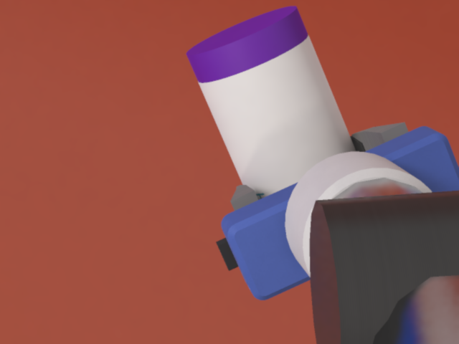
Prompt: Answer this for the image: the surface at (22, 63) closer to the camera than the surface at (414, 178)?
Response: Nope.

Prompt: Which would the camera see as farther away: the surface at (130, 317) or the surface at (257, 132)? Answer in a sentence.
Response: The surface at (130, 317) is the more distant one.

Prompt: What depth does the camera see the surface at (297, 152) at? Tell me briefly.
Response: Depth: 59.9 centimeters.

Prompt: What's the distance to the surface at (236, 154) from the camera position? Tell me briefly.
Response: Close to 61.4 centimeters.

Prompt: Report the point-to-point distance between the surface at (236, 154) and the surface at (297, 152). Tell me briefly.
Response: ~3.3 centimeters

